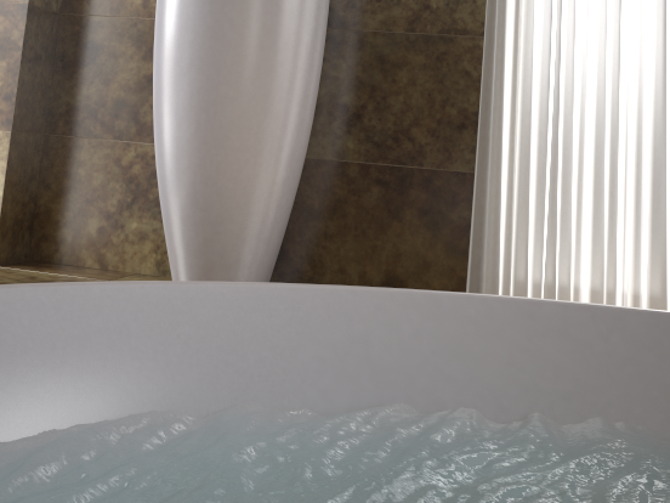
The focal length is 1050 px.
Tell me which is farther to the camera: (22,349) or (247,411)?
(247,411)

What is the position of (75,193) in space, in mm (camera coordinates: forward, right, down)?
(3055, -742, -156)

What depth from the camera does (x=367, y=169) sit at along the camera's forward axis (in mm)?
2886

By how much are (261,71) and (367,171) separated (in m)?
0.50

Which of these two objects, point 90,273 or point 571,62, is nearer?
point 571,62

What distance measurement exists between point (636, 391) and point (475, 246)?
4.56 feet

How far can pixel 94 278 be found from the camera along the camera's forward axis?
2848 millimetres

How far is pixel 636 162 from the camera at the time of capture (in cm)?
271

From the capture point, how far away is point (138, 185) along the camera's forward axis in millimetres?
3015

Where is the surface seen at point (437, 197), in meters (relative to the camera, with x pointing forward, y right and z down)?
(2.85, 0.27, -0.14)

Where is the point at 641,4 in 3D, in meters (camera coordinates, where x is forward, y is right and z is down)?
(2.67, 0.79, -0.62)

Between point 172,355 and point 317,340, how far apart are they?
0.19 meters

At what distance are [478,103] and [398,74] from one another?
0.74ft

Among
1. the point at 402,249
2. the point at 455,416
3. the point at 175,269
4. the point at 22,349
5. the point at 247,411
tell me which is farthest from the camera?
the point at 402,249

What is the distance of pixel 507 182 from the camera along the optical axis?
277 centimetres

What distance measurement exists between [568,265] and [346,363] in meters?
1.52

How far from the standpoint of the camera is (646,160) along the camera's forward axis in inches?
108

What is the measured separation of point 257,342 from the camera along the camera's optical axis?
4.27ft

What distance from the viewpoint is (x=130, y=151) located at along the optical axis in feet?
9.89

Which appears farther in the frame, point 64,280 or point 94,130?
point 94,130

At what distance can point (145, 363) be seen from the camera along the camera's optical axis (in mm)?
1204

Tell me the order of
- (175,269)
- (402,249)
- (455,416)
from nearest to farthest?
(455,416), (175,269), (402,249)

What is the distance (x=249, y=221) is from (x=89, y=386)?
148cm
